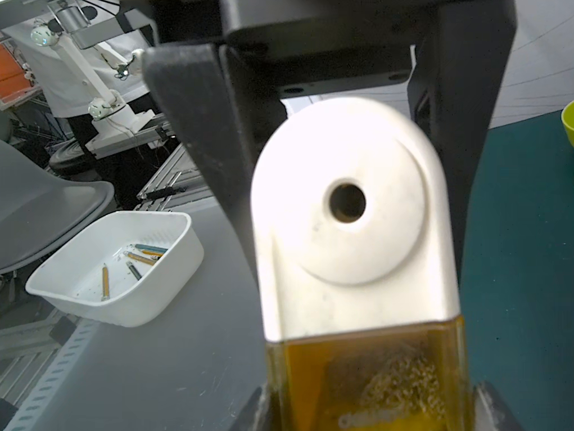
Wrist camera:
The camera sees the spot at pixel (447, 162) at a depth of nine centimetres.
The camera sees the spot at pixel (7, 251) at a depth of one hundred ten centimetres.
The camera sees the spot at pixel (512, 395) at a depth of thirty centimetres.
